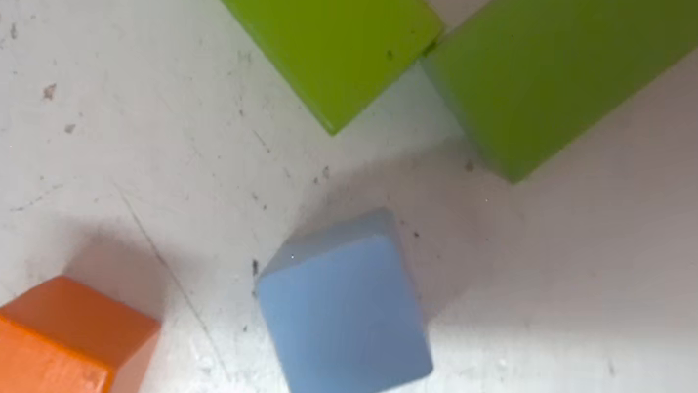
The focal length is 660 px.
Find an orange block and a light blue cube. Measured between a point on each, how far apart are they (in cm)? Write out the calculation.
Orange block: pixel (67, 347), depth ~ 13.9 cm
Light blue cube: pixel (341, 310), depth ~ 13.5 cm
Offset across the image ~ 5.8 cm
Depth offset = 13.9 - 13.5 = 0.4 cm
Straight-line distance = sqrt(offset across the image**2 + depth offset**2) = sqrt(5.8**2 + 0.4**2) = 5.8 cm
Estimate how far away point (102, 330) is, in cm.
15.0
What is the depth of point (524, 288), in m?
0.162
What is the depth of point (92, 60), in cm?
15.9
